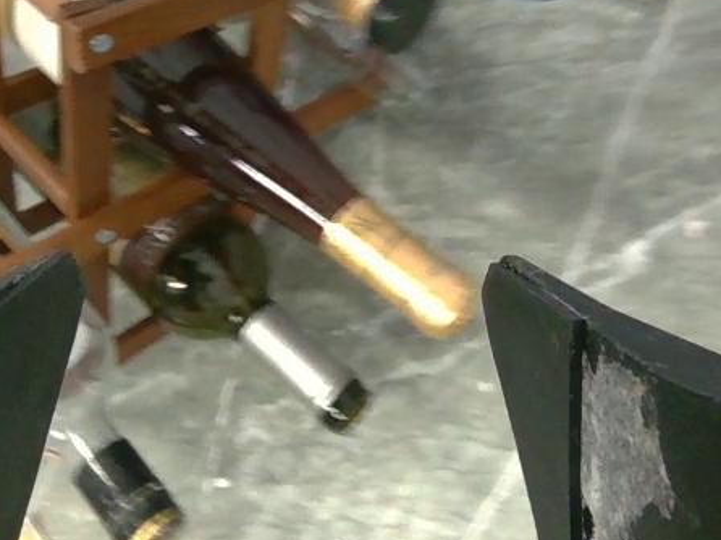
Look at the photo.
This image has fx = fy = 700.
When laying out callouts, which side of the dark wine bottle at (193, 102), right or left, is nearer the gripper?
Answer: right
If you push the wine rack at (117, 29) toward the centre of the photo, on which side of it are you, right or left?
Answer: left
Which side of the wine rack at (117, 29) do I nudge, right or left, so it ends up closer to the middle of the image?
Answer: left
